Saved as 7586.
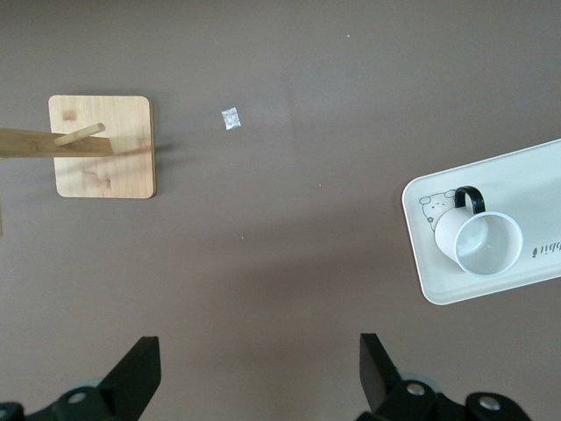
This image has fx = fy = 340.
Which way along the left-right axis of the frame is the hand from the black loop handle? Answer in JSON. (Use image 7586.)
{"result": "left"}
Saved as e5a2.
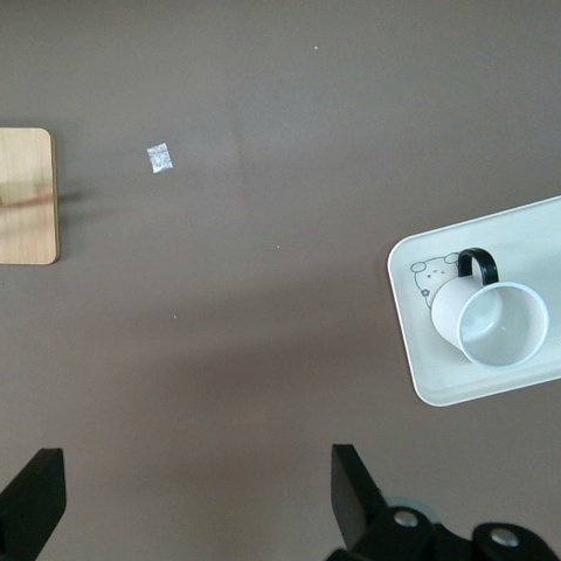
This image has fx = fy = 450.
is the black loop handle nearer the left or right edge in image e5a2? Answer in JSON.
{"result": "right"}
